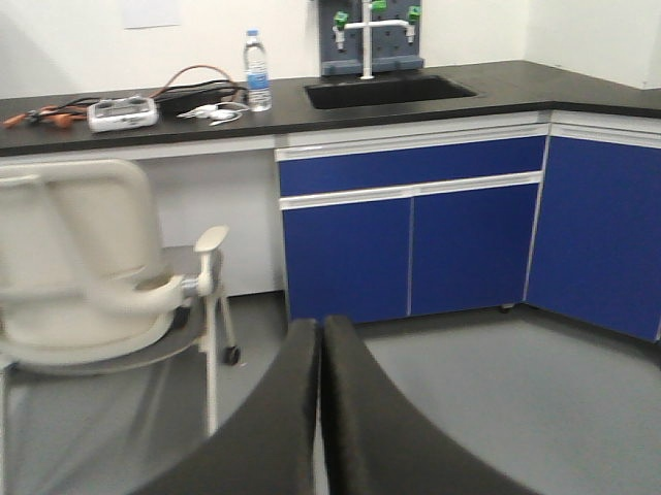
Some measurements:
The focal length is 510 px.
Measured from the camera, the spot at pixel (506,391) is 145.6 cm away.
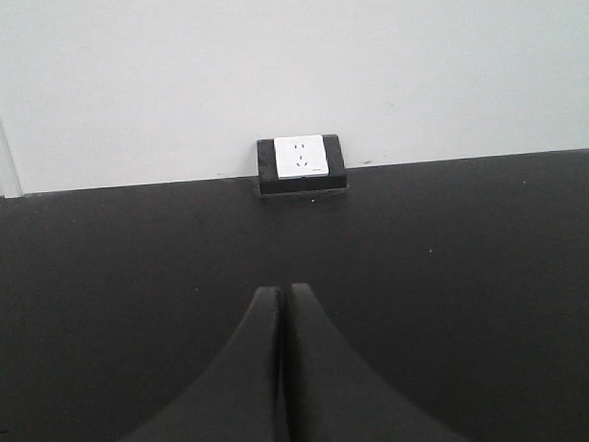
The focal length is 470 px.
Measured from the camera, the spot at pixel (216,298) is 54.5 cm away.
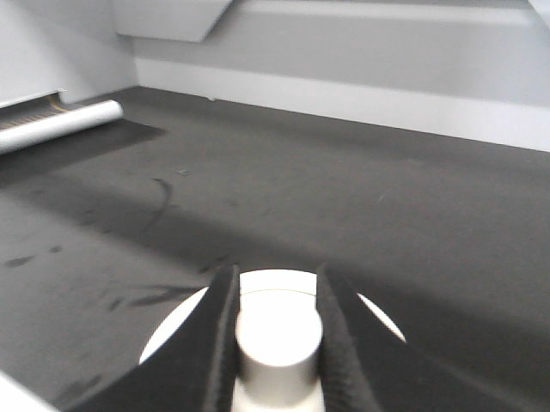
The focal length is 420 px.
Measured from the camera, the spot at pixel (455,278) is 42.0 cm away.
